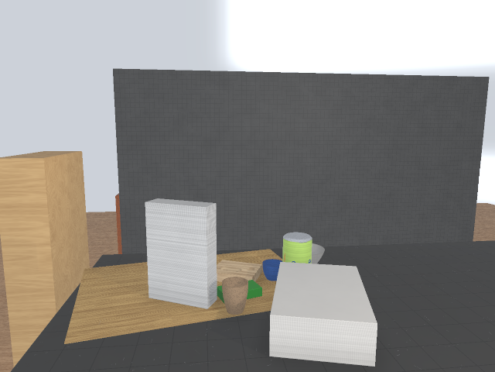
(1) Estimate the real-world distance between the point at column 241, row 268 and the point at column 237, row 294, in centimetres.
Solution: 20.2 centimeters
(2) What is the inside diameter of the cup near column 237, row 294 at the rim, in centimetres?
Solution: 4.8 centimeters
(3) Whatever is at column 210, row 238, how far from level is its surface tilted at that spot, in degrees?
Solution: 90°
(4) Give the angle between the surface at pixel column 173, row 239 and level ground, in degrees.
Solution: 90°
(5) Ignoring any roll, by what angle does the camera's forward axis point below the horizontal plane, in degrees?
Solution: 9°
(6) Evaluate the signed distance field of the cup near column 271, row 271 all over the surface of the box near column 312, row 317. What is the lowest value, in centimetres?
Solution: 5.3 centimeters
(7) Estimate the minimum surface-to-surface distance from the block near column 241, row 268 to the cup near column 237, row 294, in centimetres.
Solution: 10.1 centimeters
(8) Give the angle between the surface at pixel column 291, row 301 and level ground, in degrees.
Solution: 0°
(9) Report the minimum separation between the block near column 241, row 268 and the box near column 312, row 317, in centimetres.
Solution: 7.0 centimeters
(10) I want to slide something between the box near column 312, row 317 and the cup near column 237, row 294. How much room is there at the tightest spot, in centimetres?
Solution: 5.7 centimeters
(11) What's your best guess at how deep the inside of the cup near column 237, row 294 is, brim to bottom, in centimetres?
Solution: 5.8 centimeters
